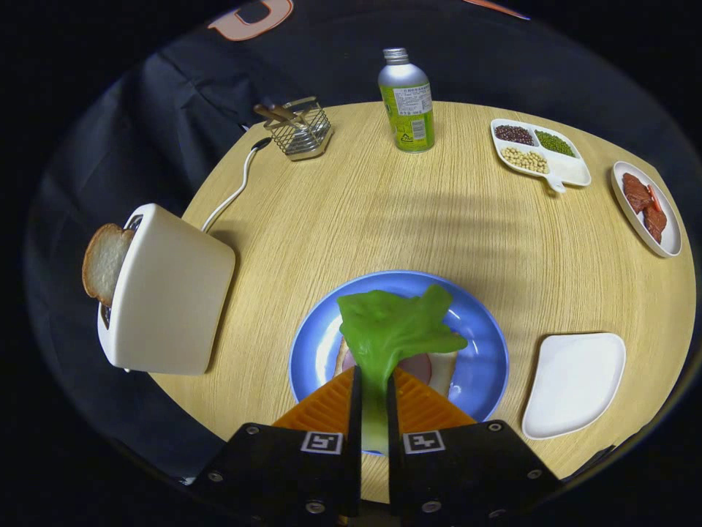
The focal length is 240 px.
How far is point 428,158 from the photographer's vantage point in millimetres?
315

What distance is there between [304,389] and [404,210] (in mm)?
264

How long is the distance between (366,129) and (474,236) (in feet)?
1.03

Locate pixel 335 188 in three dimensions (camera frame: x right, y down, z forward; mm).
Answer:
(-25, -127, 340)

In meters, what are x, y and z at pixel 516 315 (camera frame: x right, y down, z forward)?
(0.168, 0.060, 0.198)

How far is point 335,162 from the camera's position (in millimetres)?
368

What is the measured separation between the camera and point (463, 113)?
1.144 feet

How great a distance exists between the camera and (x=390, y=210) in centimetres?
29.4

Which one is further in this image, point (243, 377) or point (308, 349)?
point (243, 377)

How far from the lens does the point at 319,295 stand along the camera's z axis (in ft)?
0.91

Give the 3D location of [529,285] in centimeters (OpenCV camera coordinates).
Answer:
(19.0, 2.6, 20.4)

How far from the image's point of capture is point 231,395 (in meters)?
0.26

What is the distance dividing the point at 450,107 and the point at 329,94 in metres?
0.41

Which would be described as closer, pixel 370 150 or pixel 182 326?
pixel 182 326

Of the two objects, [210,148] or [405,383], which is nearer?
[405,383]

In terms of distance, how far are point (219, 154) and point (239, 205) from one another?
661 millimetres

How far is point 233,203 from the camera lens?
420mm

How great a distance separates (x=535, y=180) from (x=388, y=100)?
239 mm

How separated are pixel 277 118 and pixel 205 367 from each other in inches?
16.61

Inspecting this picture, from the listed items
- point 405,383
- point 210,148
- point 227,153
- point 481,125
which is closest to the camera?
point 405,383

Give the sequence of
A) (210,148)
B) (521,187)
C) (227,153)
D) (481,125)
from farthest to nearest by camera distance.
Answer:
(210,148) > (227,153) > (481,125) > (521,187)

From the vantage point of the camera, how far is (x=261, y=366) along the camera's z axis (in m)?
0.27

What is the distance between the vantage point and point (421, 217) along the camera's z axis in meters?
0.28
